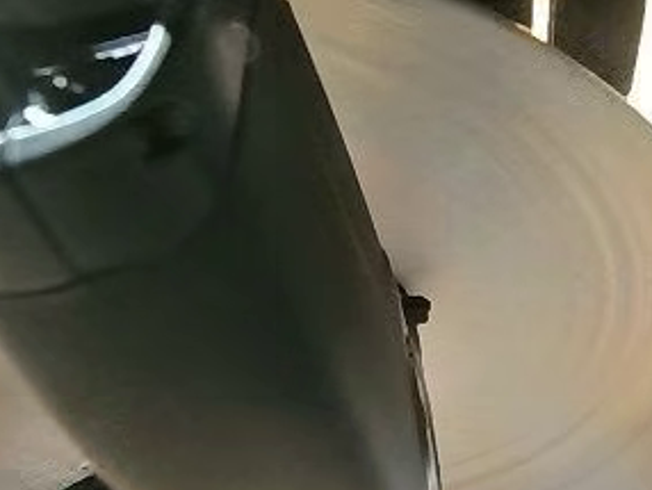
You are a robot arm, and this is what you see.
extra depth of point [17, 402] over point [313, 165]	109 mm
depth to point [295, 363]	68 mm
est. distance point [158, 406] to point [491, 242]	79 mm
point [318, 290] depth value	67 mm
depth at point [158, 406]	68 mm
